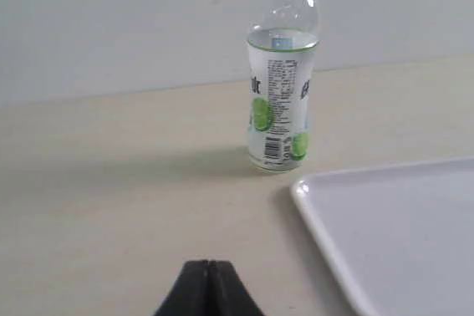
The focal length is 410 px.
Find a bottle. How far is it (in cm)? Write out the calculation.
Pixel: (277, 109)
Edges: (251, 86), (309, 86)
Span in the image = 309 - 251 = 58 px
Physical span ≈ 5.6 cm
Depth = focal length · physical span / span in the image = 410 · 5.6 / 58 = 39.6 cm
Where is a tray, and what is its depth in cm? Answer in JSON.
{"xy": [317, 222], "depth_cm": 37.0}
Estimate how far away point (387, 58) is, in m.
0.702
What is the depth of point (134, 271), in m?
0.345
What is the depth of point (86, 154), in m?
0.506
